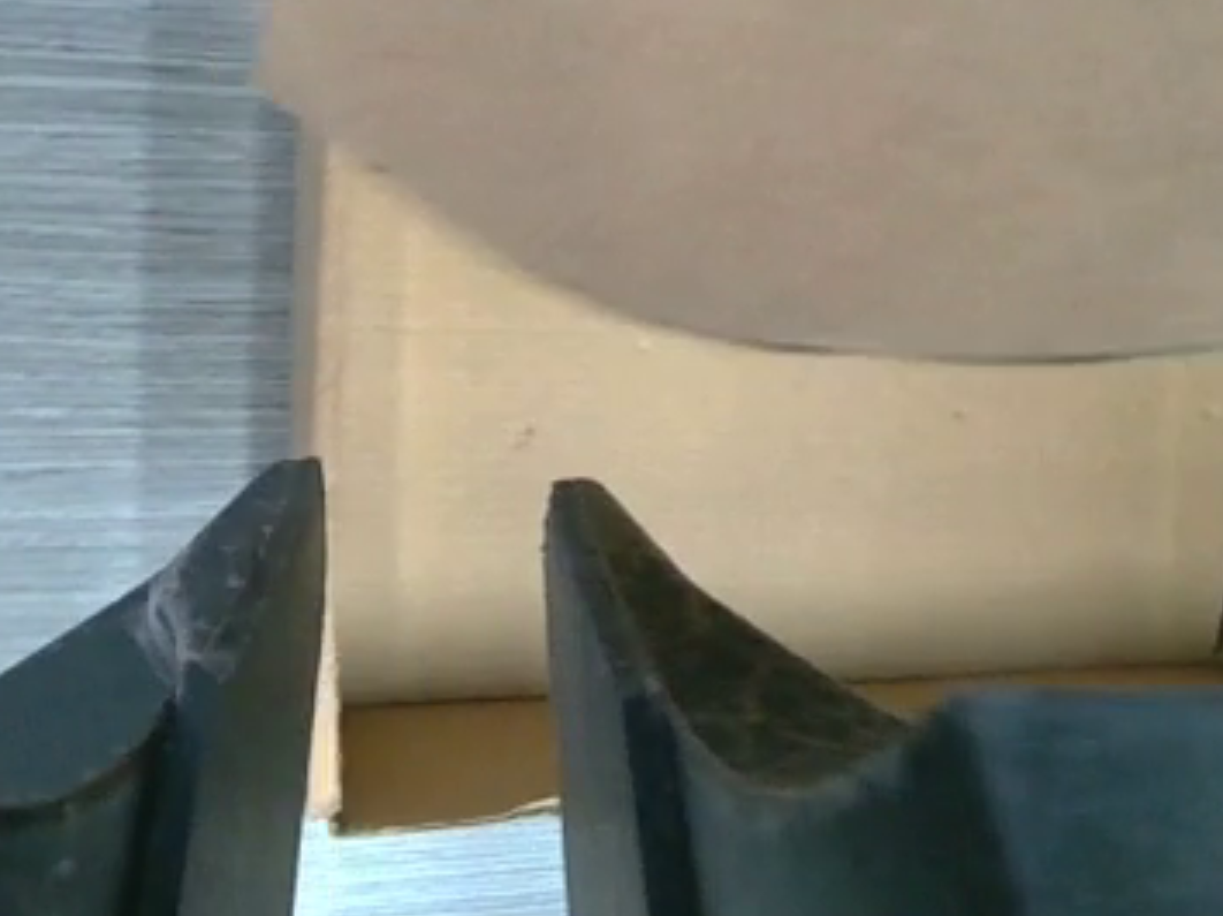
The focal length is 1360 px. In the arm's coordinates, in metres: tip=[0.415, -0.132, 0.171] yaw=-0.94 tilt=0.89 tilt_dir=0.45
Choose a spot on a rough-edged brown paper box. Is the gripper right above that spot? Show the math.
Rough-edged brown paper box: at (1217, 516)
Spot straight below the gripper: (268, 396)
Offset right in the picture ~ 0.248 m
Offset up in the picture ~ -0.031 m
Picture right, in the arm's axes = (cos(yaw), sin(yaw)) = (cos(-0.94), sin(-0.94)) = (0.590, -0.808)
Picture up, in the arm's axes = (-sin(yaw), cos(yaw)) = (0.808, 0.590)
Move = offset right * picture right + offset up * picture up = 0.248 * (0.590, -0.808) + (-0.031) * (0.808, 0.590) = (0.121, -0.219) m
Goal = tip + move = (0.415, -0.132) + (0.121, -0.219) = (0.536, -0.351) m
Length of the move = sqrt(0.121**2 + (-0.219)**2) = 0.250 m
Lined up (within 0.02 m)? 0.250 >= 0.02, so no
